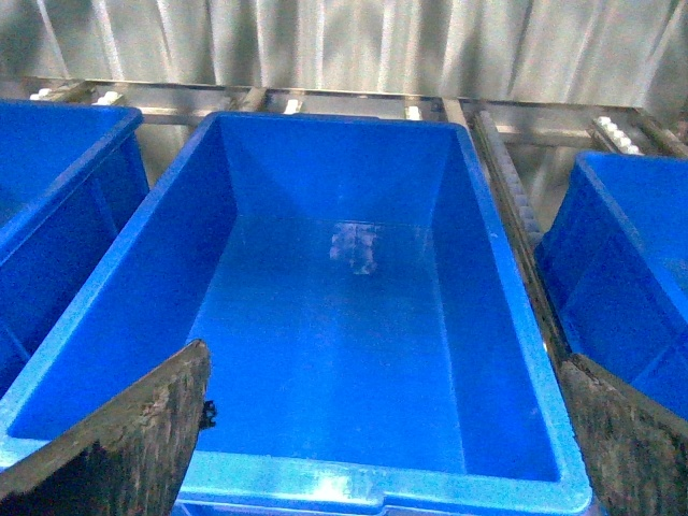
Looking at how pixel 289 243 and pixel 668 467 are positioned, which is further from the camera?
pixel 289 243

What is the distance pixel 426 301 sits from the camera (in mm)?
562

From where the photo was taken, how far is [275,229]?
0.67 meters

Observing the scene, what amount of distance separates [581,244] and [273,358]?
15.05 inches

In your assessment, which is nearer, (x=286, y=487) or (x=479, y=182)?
(x=286, y=487)

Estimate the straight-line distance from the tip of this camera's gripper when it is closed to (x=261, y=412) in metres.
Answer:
0.37

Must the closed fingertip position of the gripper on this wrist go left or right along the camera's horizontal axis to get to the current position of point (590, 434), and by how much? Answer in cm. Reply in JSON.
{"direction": "right", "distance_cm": 4.3}

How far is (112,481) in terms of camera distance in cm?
6.8

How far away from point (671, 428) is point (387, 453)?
0.37 metres

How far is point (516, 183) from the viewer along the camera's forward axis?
2.298 ft

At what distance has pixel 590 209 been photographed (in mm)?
486

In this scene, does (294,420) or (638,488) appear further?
(294,420)

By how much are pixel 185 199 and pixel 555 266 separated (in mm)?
470

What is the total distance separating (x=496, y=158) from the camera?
0.78m

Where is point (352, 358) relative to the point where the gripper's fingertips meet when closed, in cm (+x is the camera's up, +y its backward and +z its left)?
(-8.6, -38.8, 0.0)

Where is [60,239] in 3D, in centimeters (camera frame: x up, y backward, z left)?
(2.7, -44.4, 29.6)

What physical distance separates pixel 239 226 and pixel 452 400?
41.2 centimetres

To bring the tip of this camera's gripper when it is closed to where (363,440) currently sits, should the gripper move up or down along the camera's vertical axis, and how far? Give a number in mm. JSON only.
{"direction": "down", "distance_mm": 149}

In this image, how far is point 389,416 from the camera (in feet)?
1.42

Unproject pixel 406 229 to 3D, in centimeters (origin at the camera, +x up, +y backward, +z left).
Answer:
(5.6, -68.3, -9.9)

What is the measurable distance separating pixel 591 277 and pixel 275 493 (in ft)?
1.39

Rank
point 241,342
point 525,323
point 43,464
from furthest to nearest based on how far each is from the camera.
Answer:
point 241,342, point 525,323, point 43,464

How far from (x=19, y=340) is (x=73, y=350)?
0.14 metres

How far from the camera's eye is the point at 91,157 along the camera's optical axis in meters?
0.47

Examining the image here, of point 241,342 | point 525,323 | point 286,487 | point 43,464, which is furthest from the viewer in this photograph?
point 241,342

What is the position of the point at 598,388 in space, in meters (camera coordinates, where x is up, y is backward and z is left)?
(-0.025, -0.087, -0.052)

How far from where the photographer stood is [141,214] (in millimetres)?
412
